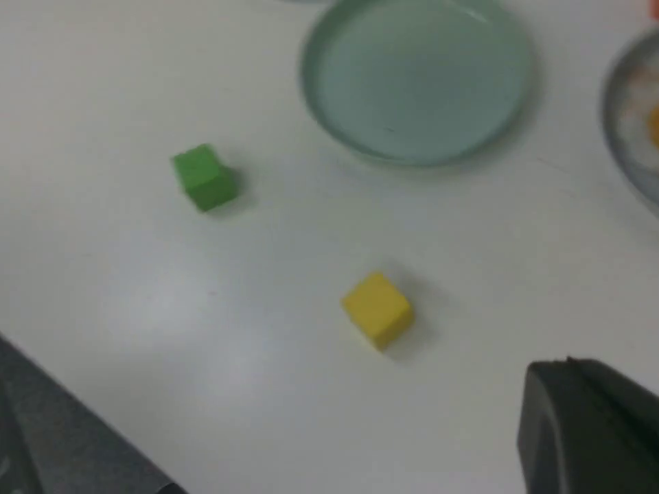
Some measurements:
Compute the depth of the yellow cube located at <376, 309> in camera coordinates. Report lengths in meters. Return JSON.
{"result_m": 0.422}
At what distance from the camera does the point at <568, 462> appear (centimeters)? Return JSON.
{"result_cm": 8.4}
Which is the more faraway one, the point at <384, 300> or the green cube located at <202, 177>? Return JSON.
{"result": "green cube located at <202, 177>"}
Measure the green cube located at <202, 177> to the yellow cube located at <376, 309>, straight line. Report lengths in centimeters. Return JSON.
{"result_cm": 17.8}
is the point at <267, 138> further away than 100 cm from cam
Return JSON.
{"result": false}
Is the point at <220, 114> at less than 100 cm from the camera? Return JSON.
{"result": true}
